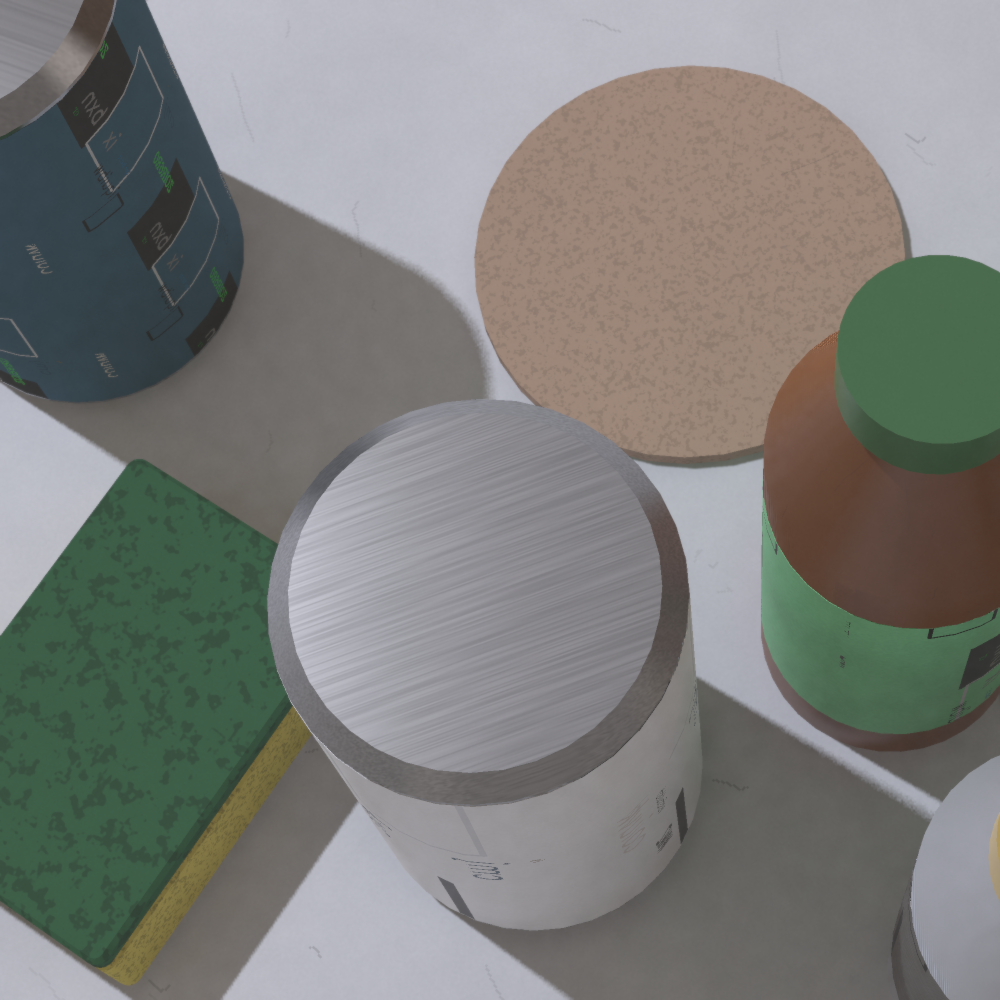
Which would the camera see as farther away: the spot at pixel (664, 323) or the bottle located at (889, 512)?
spot at pixel (664, 323)
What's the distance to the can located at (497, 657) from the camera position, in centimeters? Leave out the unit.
37.8
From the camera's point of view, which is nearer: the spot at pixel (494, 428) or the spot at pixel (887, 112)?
spot at pixel (494, 428)
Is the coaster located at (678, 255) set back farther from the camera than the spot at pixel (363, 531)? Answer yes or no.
yes
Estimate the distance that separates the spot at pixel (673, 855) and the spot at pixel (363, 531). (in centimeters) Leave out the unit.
12.8
